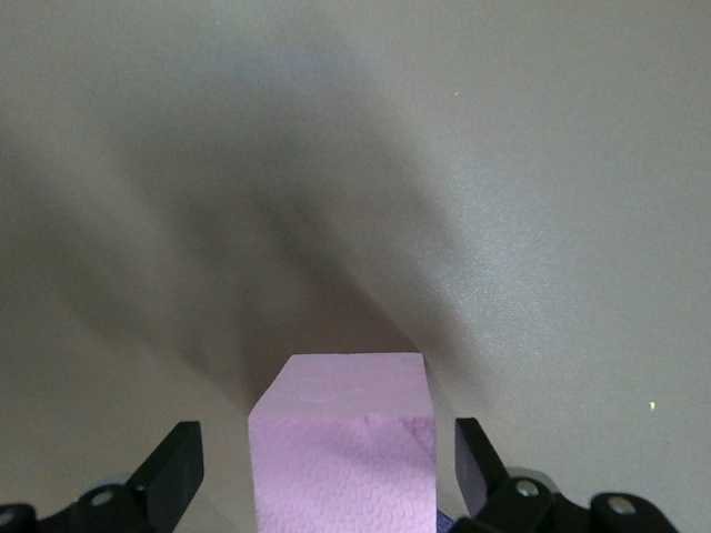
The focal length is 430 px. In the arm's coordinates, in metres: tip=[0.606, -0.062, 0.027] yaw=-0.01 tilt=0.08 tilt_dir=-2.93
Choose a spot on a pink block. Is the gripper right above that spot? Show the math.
Pink block: pixel (346, 450)
Spot straight below the gripper: (329, 424)
Error right in the image ≈ 0.009 m
Error up in the image ≈ 0.007 m (as if seen from straight overhead; perspective puts the point's pixel below the landing spot)
Image right, in the arm's axes = (cos(yaw), sin(yaw)) = (cos(-0.01), sin(-0.01)) = (1.000, -0.010)
Image up, in the arm's axes = (-sin(yaw), cos(yaw)) = (0.010, 1.000)
Move = error right · image right + error up · image up = 0.009 · (1.000, -0.010) + 0.007 · (0.010, 1.000) = (0.009, 0.007) m
New position = tip + move = (0.606, -0.062) + (0.009, 0.007) = (0.615, -0.055) m
Length of the move = √(0.009² + 0.007²) = 0.011 m
Lined up (within 0.02 m)? 0.011 < 0.02, so yes
